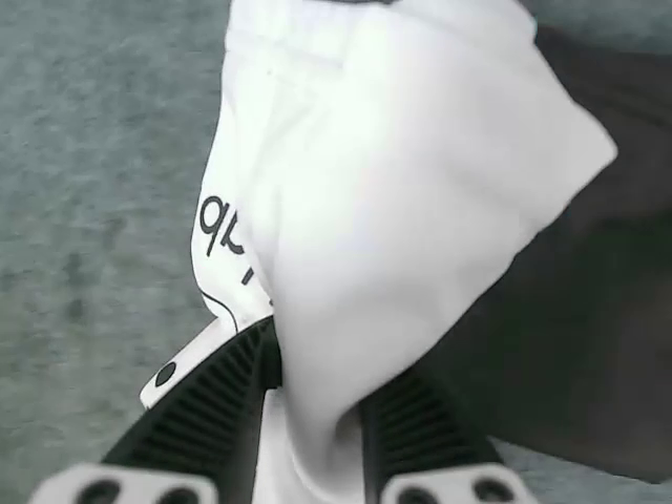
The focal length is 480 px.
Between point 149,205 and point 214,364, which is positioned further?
point 149,205

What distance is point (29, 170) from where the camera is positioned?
264mm

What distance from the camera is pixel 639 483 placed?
0.267m

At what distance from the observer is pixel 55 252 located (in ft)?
0.875

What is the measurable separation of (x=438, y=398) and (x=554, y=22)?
22.9 centimetres

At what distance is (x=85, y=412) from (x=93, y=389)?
0.014 meters

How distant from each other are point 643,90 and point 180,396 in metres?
0.236

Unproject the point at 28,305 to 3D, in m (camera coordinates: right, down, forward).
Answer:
(-0.171, 0.032, 0.269)

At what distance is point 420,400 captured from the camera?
98 millimetres

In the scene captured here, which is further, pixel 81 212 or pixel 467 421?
pixel 81 212

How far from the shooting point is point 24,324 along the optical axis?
0.270 m

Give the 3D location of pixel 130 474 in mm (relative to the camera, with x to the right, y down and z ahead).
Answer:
(-31, 34, 72)

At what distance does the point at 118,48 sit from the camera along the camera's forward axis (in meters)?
0.257

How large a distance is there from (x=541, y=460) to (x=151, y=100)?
0.292 m

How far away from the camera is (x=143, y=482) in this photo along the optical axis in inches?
2.79

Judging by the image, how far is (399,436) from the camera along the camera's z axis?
0.089 metres

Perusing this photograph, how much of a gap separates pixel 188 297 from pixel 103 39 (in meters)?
0.147

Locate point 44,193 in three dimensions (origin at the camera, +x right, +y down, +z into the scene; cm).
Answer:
(-15.9, -3.0, 26.5)

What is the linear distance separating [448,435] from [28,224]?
265 millimetres

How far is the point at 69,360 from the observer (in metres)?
0.270
